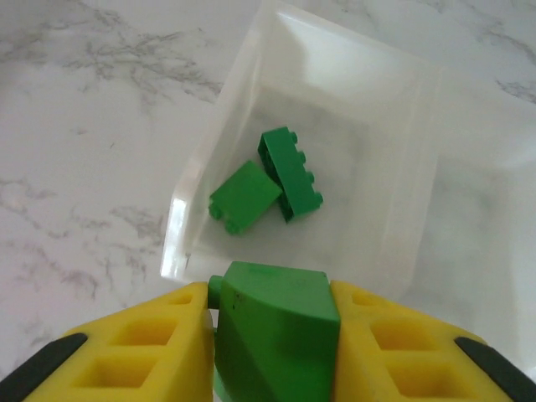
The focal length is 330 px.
Suppose a lens blur is added that grows stronger with distance from the camera. Which of the green plastic brick at column 248, row 193 or the small green lego at column 278, row 317 would be more blurred?
A. the green plastic brick
B. the small green lego
A

Suppose a haze effect is added that grows stronger toward the bottom of the picture; which of the small green lego at column 278, row 317 or the green plastic brick at column 248, row 193 looks hazier?
A. the small green lego
B. the green plastic brick
A

With y measured upward from the image's bottom edge, is the y of the small green lego at column 278, row 317 less than the y of the green plastic brick at column 248, row 193?
A. yes
B. no
A

If a cord tied at the lens exactly reached the green plastic brick at column 248, row 193, would it be too short for the small green lego at column 278, row 317?
A. yes
B. no
B

